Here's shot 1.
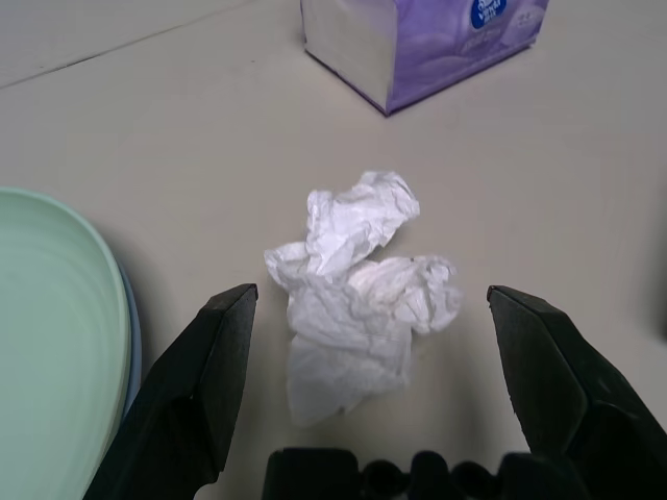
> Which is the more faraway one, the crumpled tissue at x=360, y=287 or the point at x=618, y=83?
point at x=618, y=83
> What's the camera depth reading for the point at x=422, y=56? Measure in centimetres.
20.9
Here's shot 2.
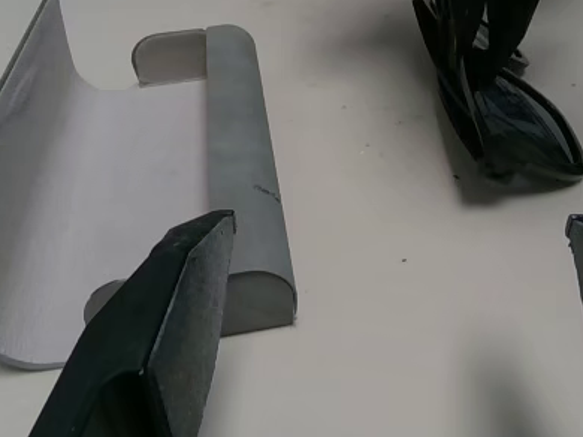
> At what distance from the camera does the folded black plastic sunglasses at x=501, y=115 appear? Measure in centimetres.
20.5
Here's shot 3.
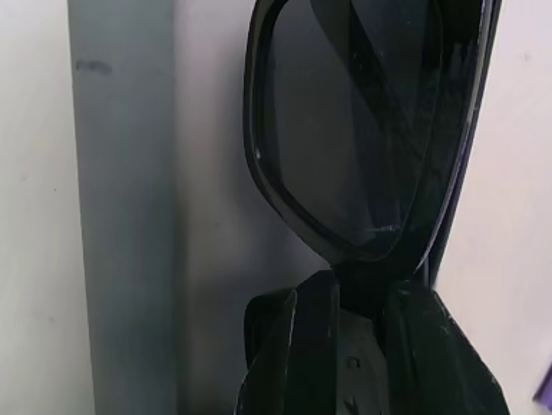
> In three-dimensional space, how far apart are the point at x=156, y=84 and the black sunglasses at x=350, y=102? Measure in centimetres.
4.7
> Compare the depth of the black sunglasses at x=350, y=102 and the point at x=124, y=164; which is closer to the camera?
black sunglasses at x=350, y=102
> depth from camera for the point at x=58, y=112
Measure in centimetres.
15.1
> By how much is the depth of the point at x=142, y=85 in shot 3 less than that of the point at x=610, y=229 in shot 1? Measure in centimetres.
4.9
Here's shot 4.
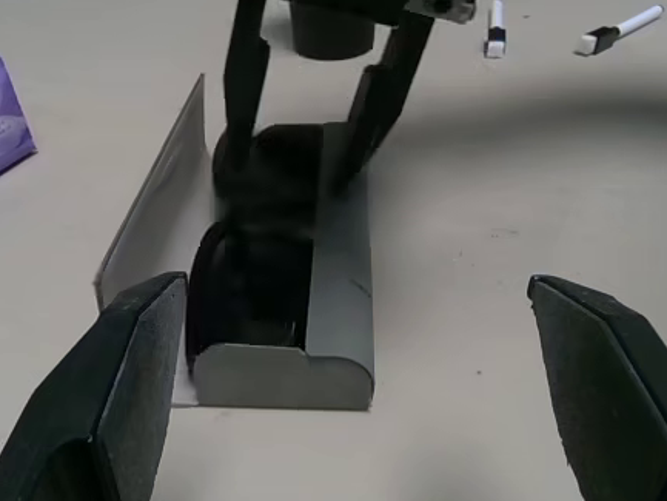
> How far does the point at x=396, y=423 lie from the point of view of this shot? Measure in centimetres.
19.3
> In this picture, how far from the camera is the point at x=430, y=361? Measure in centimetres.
21.2
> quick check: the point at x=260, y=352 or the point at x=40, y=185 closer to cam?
point at x=260, y=352
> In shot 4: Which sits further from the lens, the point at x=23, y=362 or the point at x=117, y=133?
point at x=117, y=133
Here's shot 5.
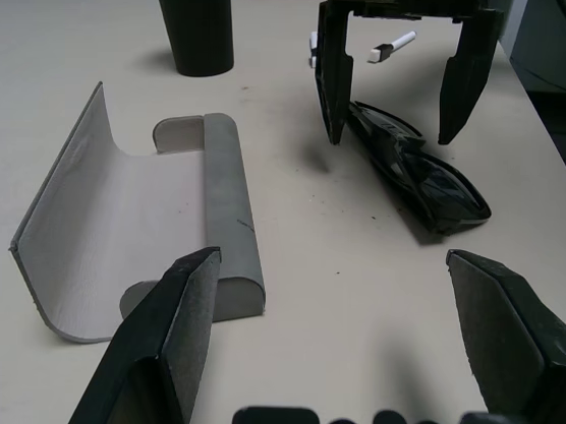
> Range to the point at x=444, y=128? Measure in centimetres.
24.1
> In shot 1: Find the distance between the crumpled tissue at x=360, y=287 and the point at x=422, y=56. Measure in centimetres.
13.9
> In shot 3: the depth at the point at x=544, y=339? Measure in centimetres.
24.7
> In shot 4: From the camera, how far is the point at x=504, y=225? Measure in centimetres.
27.1
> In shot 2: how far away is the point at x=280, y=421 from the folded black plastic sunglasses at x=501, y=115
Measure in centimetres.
12.9
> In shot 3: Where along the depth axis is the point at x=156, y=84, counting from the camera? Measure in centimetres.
13.4
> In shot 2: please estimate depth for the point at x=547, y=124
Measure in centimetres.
20.6
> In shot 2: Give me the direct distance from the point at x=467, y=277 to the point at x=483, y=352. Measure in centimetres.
2.7
